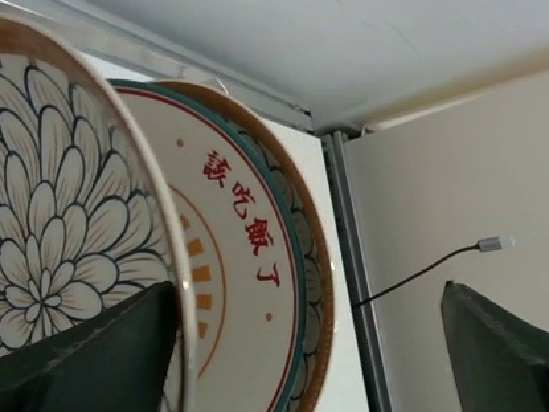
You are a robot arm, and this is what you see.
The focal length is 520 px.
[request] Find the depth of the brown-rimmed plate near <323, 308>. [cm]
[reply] approximately 20.9 centimetres
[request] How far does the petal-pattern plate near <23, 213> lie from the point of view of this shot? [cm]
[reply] approximately 19.6 centimetres
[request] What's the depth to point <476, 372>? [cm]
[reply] approximately 10.6 centimetres
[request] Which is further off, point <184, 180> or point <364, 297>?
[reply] point <364, 297>
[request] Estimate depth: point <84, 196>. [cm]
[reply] approximately 18.3 centimetres
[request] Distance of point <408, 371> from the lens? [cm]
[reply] approximately 85.1 centimetres
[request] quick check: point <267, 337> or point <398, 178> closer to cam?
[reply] point <267, 337>
